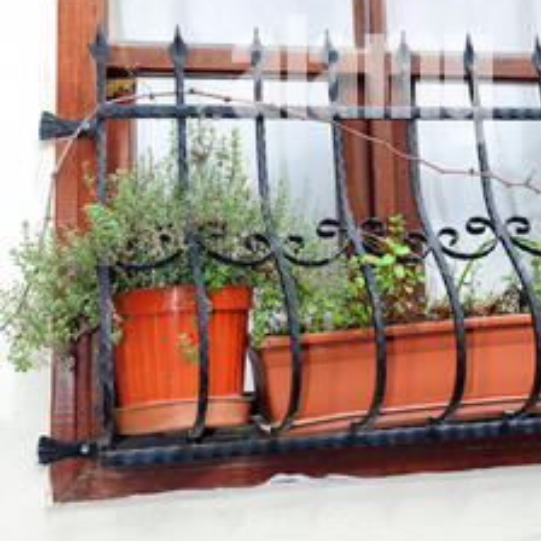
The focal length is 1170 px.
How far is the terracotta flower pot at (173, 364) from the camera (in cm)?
207.6
